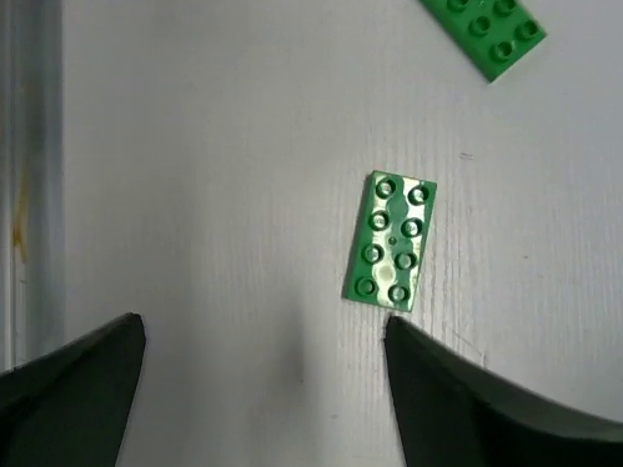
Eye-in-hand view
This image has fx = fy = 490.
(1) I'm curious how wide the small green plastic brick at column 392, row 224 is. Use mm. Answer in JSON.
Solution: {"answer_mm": 34}
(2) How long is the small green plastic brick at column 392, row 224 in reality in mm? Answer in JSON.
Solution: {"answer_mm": 63}
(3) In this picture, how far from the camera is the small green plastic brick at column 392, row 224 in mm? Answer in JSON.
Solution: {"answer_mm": 235}
